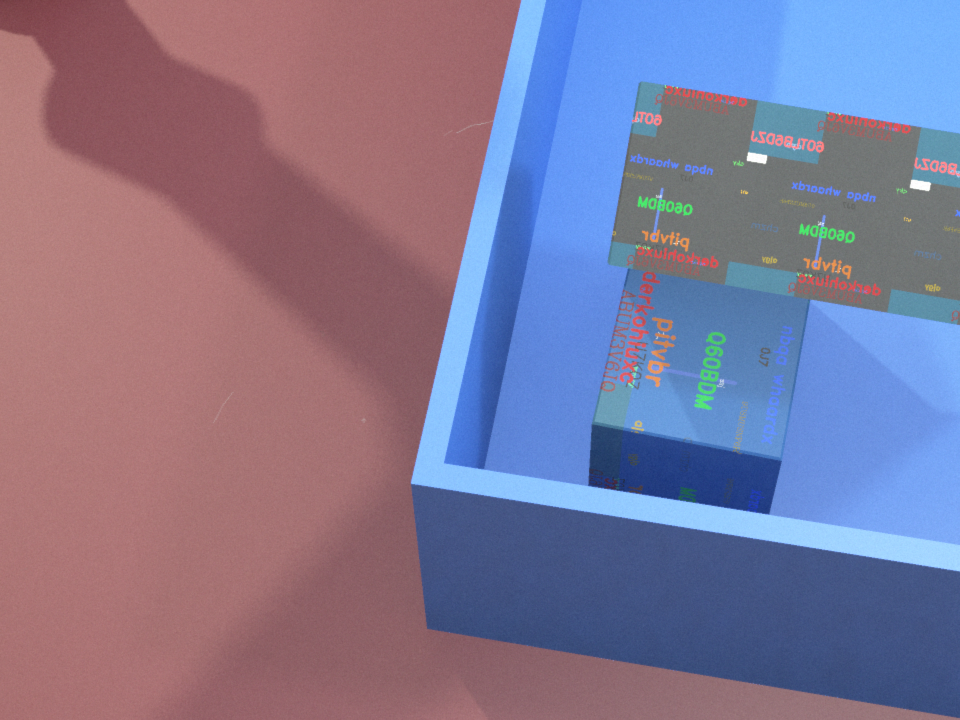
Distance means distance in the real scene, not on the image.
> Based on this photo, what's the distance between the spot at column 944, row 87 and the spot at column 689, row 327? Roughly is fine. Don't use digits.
twenty-two centimetres
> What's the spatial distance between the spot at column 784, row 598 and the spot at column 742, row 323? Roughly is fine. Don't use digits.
ten centimetres
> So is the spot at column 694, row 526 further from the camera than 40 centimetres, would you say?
yep
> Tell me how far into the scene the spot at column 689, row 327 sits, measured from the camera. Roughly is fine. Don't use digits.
seventy-two centimetres
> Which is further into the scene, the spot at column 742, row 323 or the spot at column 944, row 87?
the spot at column 944, row 87
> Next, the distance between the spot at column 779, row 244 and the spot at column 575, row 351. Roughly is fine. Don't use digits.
sixteen centimetres
